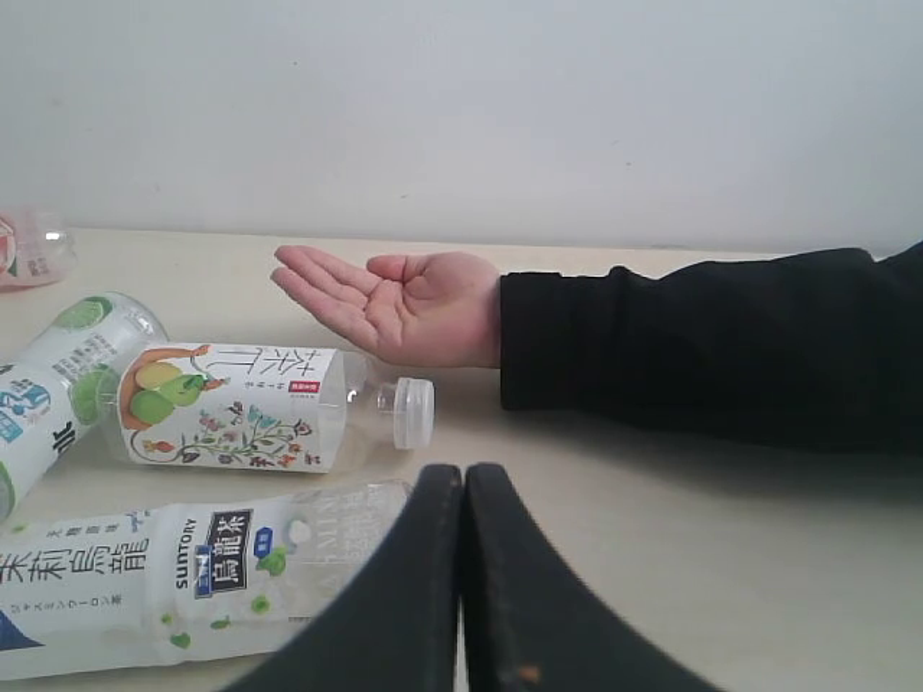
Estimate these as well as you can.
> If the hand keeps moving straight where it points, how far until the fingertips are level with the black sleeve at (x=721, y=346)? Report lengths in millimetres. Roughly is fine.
223
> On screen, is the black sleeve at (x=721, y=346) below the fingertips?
no
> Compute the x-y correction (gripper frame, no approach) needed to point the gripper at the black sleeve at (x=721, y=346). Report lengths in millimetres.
right by 133 and down by 65
